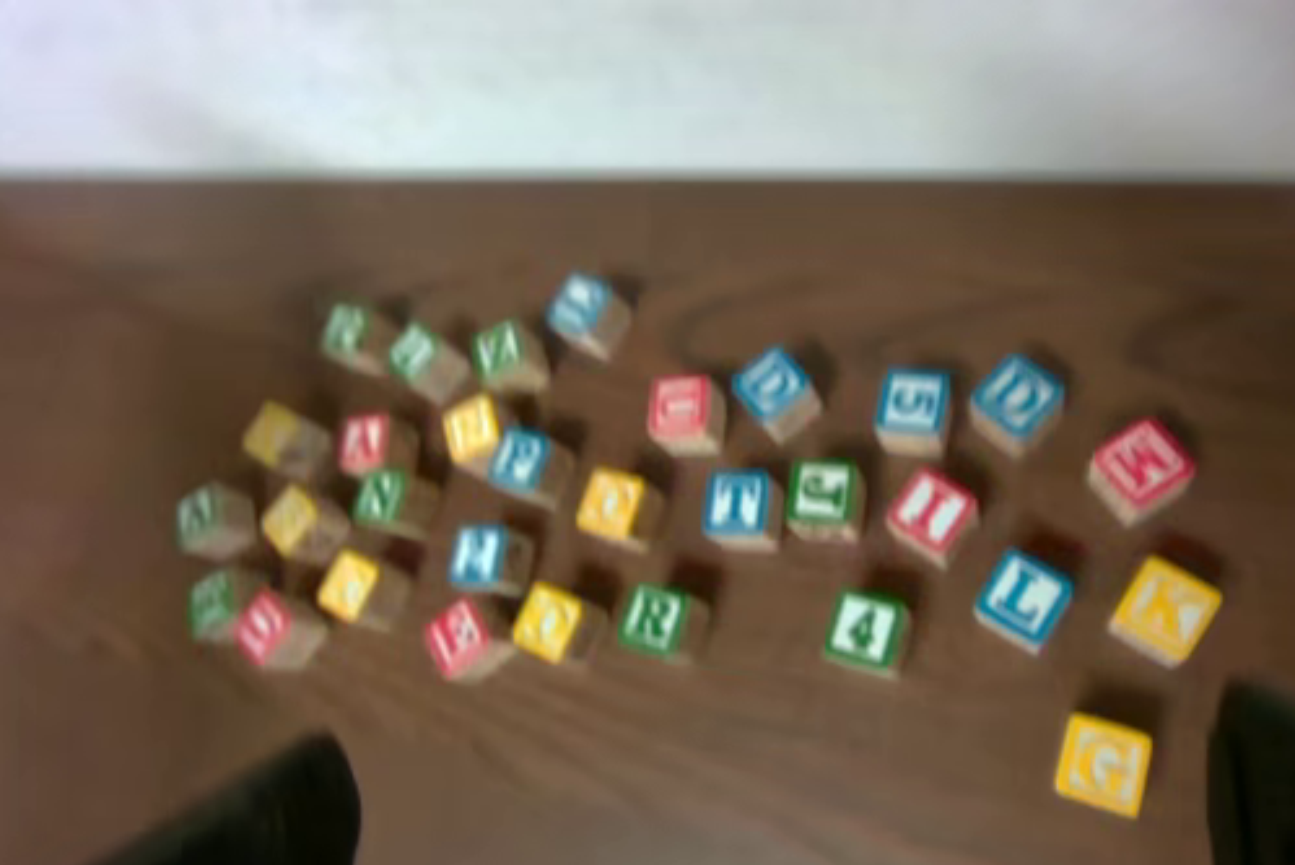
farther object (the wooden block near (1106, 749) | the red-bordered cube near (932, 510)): the red-bordered cube
